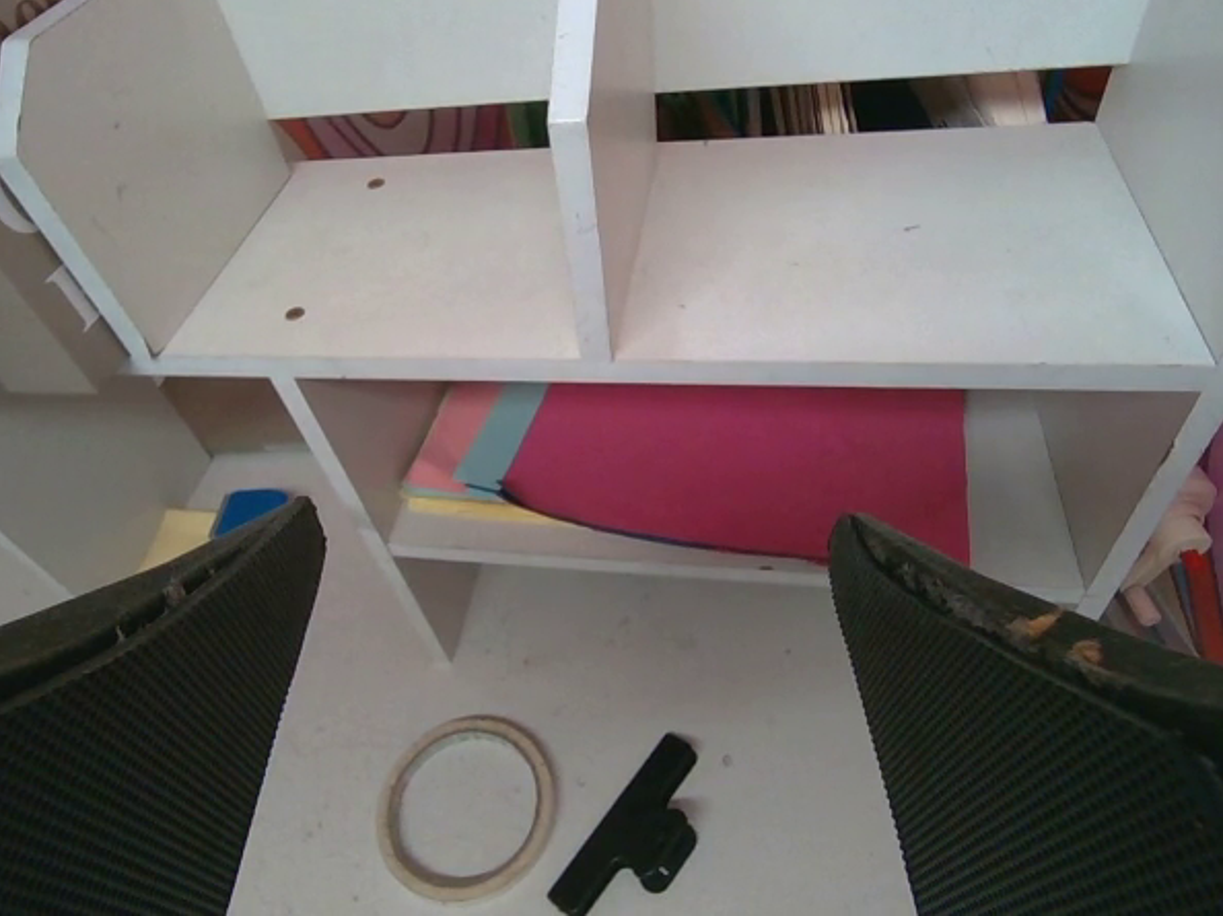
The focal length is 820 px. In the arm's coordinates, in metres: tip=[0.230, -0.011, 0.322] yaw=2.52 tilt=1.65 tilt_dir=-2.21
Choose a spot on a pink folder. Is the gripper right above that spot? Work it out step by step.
Pink folder: at (715, 468)
Going straight down, the gripper lands at: (618, 701)
Gap right in the picture ≈ 0.038 m
Gap up in the picture ≈ 0.167 m
Picture right, in the arm's axes = (cos(yaw), sin(yaw)) = (cos(2.52), sin(2.52)) = (-0.813, 0.582)
Picture up, in the arm's axes = (-sin(yaw), cos(yaw)) = (-0.582, -0.813)
Move = gap right * picture right + gap up * picture up = 0.038 * (-0.813, 0.582) + 0.167 * (-0.582, -0.813) = (-0.128, -0.114) m
Target = tip + move = (0.230, -0.011) + (-0.128, -0.114) = (0.102, -0.125) m
Length of the move = sqrt((-0.128)^2 + (-0.114)^2) = 0.171 m
Lined up (within 0.02 m)? 0.171 >= 0.02, so no
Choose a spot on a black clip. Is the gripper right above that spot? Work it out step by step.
Black clip: at (647, 834)
Going straight down, the gripper lands at: (618, 701)
Gap right in the picture ≈ -0.012 m (measured parallel to the ground, though from here the point appears right of the landing spot)
Gap up in the picture ≈ 0.046 m (measured parallel to the ground, though from here the point appears below the landing spot)
Picture right, in the arm's axes = (cos(yaw), sin(yaw)) = (cos(2.52), sin(2.52)) = (-0.813, 0.582)
Picture up, in the arm's axes = (-sin(yaw), cos(yaw)) = (-0.582, -0.813)
Move = gap right * picture right + gap up * picture up = -0.012 * (-0.813, 0.582) + 0.046 * (-0.582, -0.813) = (-0.017, -0.044) m
Target = tip + move = (0.230, -0.011) + (-0.017, -0.044) = (0.213, -0.055) m
Length of the move = sqrt((-0.017)^2 + (-0.044)^2) = 0.047 m
Lined up (within 0.02 m)? 0.047 >= 0.02, so no
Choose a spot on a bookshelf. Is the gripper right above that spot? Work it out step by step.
Bookshelf: at (1040, 268)
Going straight down, the gripper lands at: (618, 701)
Gap right in the picture ≈ 0.151 m
Gap up in the picture ≈ 0.145 m
Picture right, in the arm's axes = (cos(yaw), sin(yaw)) = (cos(2.52), sin(2.52)) = (-0.813, 0.582)
Picture up, in the arm's axes = (-sin(yaw), cos(yaw)) = (-0.582, -0.813)
Move = gap right * picture right + gap up * picture up = 0.151 * (-0.813, 0.582) + 0.145 * (-0.582, -0.813) = (-0.207, -0.030) m
Target = tip + move = (0.230, -0.011) + (-0.207, -0.030) = (0.023, -0.041) m
Length of the move = sqrt((-0.207)^2 + (-0.030)^2) = 0.209 m
Lined up (within 0.02 m)? 0.209 >= 0.02, so no
